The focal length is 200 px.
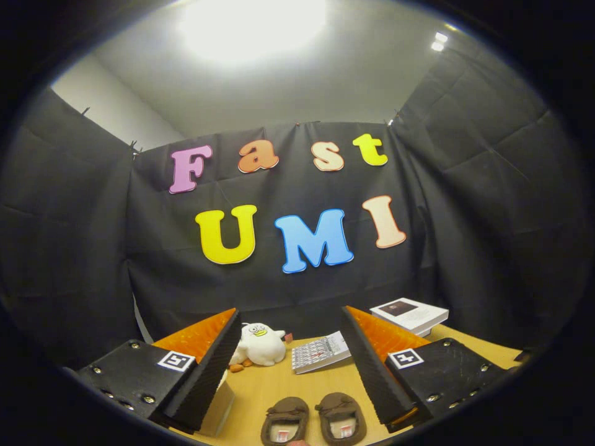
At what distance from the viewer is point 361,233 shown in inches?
39.64

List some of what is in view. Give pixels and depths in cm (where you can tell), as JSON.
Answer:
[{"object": "small desk calendar", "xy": [320, 353], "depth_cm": 51.3}, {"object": "wooden table", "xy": [273, 384]}, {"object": "white plush duck", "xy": [259, 344], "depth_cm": 55.2}]

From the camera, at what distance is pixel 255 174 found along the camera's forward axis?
3.587 ft

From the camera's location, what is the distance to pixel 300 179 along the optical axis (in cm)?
108.2

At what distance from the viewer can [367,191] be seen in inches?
42.07

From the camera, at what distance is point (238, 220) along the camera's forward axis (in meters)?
1.017

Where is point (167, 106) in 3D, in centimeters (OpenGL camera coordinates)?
(-162.4, 174.2, -176.4)

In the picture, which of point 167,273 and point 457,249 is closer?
point 457,249

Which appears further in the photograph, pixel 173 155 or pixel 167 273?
pixel 173 155

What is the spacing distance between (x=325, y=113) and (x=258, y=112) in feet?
2.849

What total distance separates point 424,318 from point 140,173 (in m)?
1.723

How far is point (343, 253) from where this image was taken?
98.2cm

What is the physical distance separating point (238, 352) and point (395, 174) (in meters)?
1.252

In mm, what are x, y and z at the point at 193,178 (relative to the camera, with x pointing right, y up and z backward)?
(-612, 312, -1071)

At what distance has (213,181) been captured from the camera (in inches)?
42.27

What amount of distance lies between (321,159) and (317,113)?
66.41 inches

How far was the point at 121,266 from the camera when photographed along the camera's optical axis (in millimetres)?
832

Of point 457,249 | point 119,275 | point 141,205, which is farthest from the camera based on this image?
point 141,205
